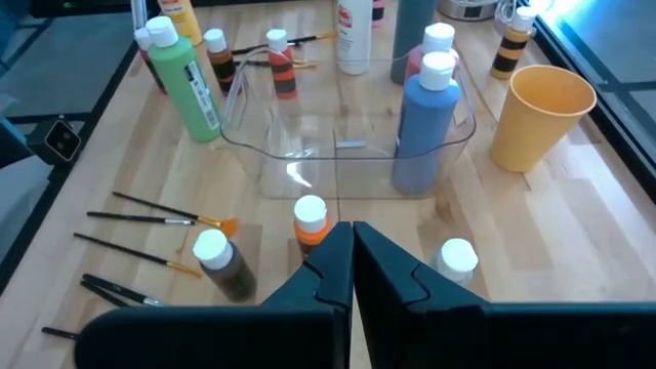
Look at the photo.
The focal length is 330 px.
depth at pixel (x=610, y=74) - 180 centimetres
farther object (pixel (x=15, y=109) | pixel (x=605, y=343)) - Pixel (x=15, y=109)
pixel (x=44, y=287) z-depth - 35 centimetres
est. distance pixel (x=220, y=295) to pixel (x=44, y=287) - 20 centimetres
